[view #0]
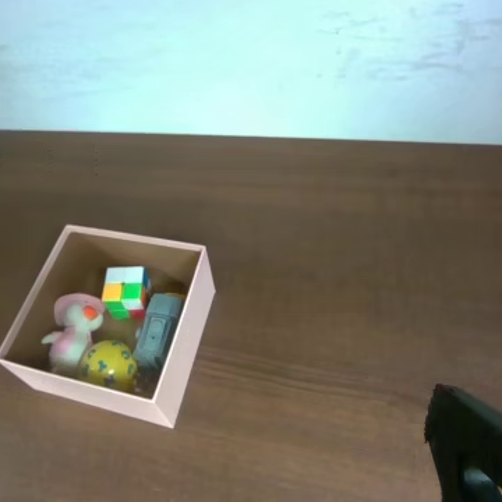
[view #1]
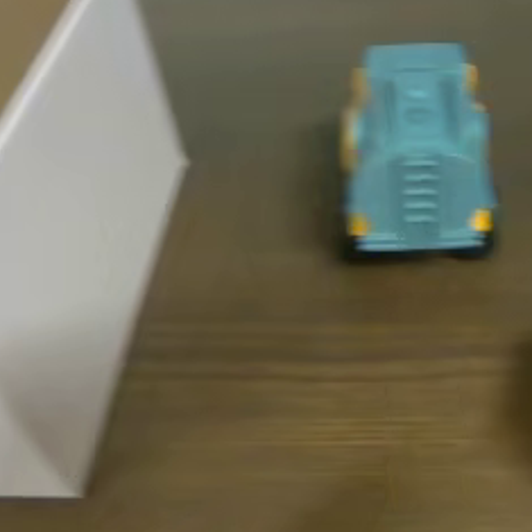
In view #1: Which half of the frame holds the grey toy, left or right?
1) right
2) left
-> 1
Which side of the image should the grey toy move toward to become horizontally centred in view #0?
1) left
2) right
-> 2
